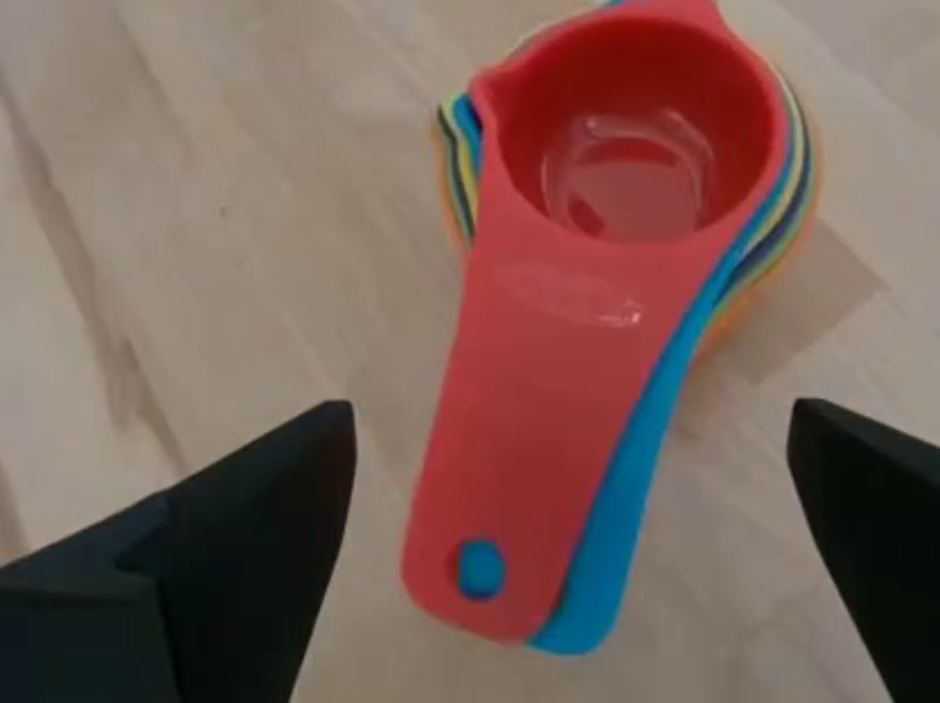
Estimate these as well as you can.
whats the distance gripper tips -> the red cup at 643,129
Reply in plain English.
8.9 centimetres in a straight line.
